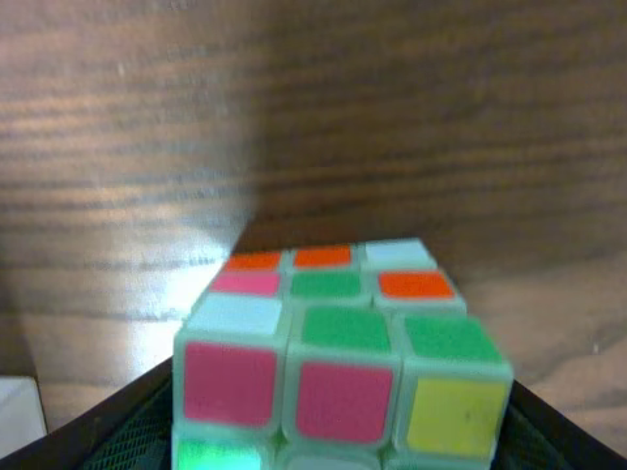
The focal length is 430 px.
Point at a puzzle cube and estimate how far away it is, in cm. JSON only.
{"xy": [231, 338], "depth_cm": 7.4}
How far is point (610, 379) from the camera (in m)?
0.130
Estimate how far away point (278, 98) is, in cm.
11.1
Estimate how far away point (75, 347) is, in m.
0.132
